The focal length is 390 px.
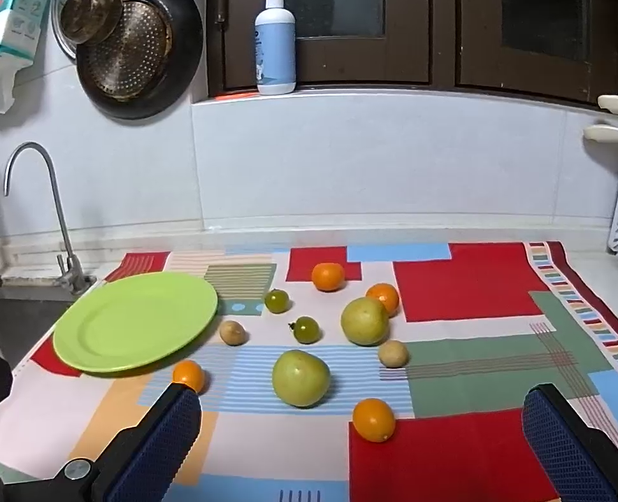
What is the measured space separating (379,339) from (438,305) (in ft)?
0.372

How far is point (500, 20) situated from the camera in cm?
51.5

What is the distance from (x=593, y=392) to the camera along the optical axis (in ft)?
0.932

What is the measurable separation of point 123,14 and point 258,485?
23.97 inches

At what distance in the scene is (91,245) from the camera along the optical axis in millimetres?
652

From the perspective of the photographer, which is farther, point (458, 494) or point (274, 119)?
point (274, 119)

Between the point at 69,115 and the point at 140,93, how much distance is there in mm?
179

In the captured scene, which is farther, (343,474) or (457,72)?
(457,72)

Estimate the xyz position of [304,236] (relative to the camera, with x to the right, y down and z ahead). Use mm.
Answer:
(-7, -23, 610)

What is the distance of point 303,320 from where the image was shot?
16.08 inches

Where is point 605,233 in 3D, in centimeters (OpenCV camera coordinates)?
(53.1, -3.9, 56.2)

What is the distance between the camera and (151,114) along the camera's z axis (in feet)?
1.834

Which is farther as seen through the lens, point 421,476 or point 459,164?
point 459,164

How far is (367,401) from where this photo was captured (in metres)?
0.289

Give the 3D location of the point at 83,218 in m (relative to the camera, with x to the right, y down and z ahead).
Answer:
(-0.424, -0.064, 0.647)

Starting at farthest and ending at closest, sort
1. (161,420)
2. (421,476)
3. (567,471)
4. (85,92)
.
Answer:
(85,92) → (421,476) → (161,420) → (567,471)

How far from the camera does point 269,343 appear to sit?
1.360 feet

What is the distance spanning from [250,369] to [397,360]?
0.144 meters

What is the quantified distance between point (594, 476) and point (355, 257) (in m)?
0.525

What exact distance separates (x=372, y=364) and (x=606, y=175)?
544 mm

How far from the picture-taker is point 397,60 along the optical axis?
0.569 meters

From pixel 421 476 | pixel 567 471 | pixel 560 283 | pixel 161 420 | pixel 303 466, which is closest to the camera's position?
pixel 567 471

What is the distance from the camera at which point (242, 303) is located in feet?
1.619
